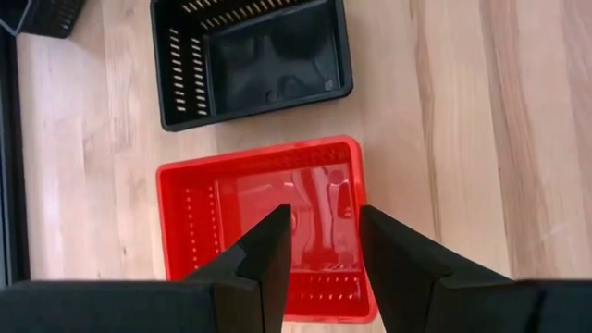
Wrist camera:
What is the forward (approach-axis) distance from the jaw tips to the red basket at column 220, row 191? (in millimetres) Around 149 mm
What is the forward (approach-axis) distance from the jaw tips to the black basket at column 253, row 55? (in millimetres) Around 196 mm
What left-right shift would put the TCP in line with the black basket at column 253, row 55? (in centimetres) 5.2 cm left
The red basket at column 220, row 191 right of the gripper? No
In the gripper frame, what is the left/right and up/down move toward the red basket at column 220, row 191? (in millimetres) 80 mm left and 55 mm down
